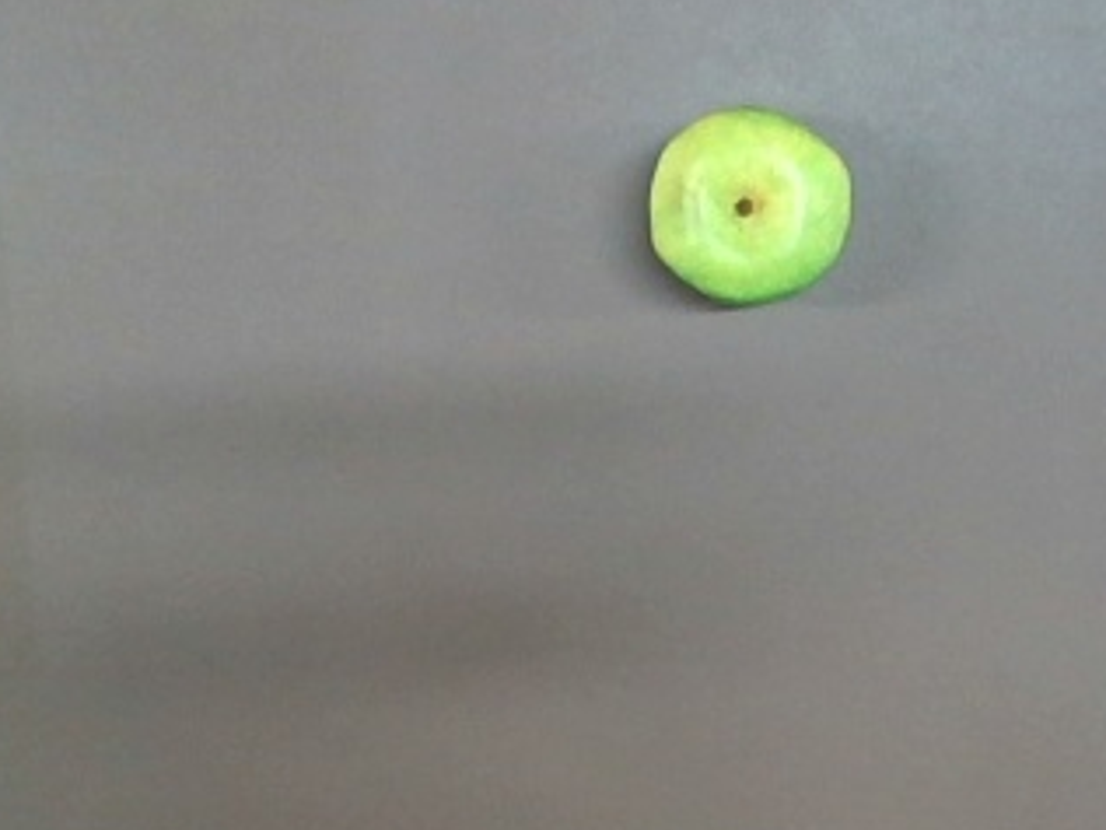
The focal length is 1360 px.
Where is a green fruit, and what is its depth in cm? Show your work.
Position in the image: (747, 194)
Endpoints: (652, 206), (848, 206)
Size in pixels = 848 - 652 = 196 px
True size ≈ 7.4 cm
Depth = focal length × true size / size in pixels = 1360 × 7.4 / 196 = 51.3 cm
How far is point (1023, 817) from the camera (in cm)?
62.1
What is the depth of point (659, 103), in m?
0.56
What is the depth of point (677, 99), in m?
0.56
